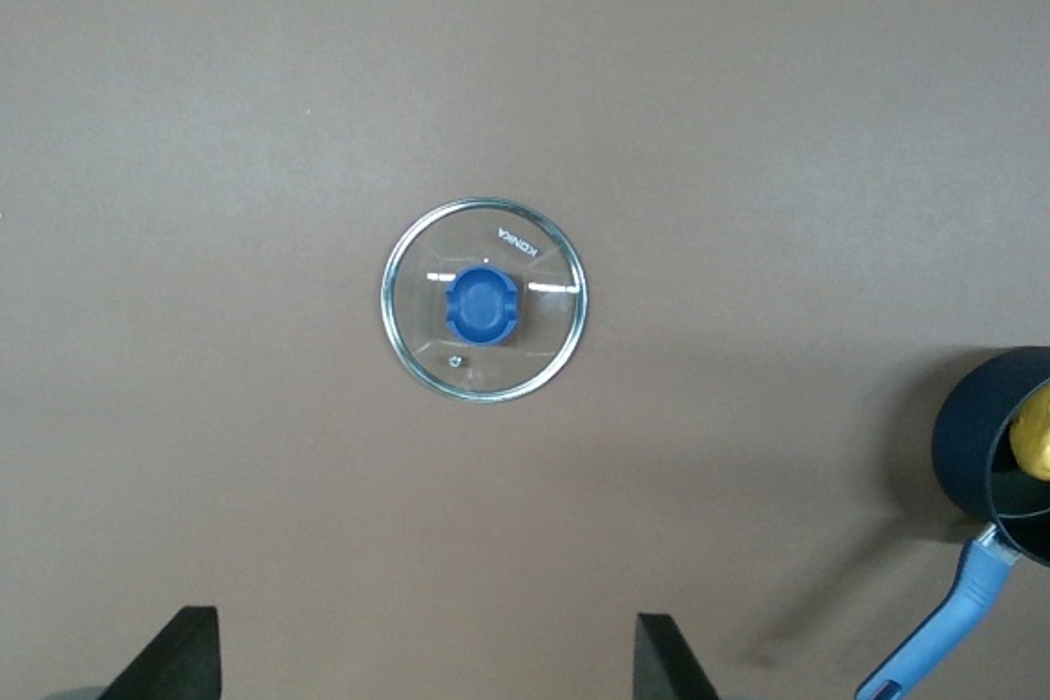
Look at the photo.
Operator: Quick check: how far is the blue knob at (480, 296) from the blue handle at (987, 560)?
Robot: About 44.3 centimeters
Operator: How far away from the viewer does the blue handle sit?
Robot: About 54.3 centimeters
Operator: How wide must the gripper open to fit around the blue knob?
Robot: About 5.1 centimeters
